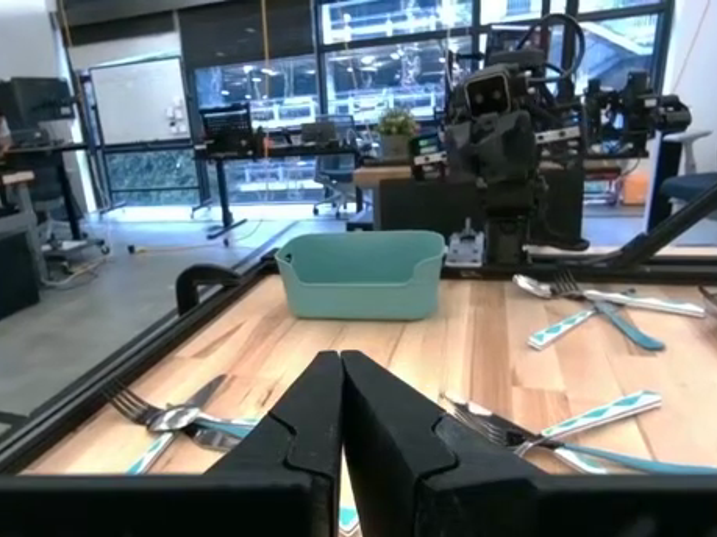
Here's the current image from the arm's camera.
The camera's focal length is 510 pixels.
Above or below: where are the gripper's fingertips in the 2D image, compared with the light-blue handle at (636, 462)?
Above.

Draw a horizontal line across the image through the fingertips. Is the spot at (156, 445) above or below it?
Below.

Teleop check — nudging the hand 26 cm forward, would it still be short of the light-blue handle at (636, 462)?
No.

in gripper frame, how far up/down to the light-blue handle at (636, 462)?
17.3 cm down.

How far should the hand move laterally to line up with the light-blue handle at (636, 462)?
22.1 cm to the right.

